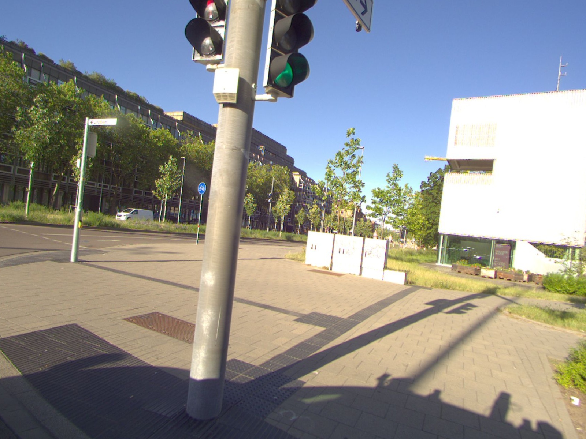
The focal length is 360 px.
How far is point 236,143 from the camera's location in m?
2.70

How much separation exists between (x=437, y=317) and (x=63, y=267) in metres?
8.29

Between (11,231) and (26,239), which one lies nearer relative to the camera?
(26,239)

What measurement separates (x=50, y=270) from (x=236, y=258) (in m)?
6.76

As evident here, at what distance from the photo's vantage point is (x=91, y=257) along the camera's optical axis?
10.2 m

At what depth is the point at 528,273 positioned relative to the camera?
23762mm

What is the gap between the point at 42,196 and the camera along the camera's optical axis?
5776 cm

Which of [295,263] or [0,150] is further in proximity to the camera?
[0,150]

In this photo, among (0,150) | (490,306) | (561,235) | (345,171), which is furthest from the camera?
(0,150)

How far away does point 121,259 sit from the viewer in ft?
34.4

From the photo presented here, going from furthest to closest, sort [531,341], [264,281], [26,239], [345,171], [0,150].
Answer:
1. [0,150]
2. [345,171]
3. [26,239]
4. [264,281]
5. [531,341]

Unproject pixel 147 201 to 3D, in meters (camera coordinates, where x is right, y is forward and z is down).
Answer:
(-28.63, 69.91, -3.48)

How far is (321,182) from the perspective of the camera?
22.5m

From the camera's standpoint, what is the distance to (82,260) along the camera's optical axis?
31.1 ft

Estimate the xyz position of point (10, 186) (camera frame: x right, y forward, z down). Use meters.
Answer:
(-39.54, 49.16, -4.47)

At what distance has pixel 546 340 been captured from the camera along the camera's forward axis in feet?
21.3

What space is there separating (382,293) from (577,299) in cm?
1111

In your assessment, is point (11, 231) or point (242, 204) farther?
point (11, 231)

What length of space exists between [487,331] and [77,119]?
5356cm

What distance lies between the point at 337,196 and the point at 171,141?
153ft

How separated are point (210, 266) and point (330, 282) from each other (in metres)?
3.74

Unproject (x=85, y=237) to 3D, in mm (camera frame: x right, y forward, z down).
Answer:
(-9368, 15975, 774)

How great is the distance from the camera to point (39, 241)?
12.5 metres
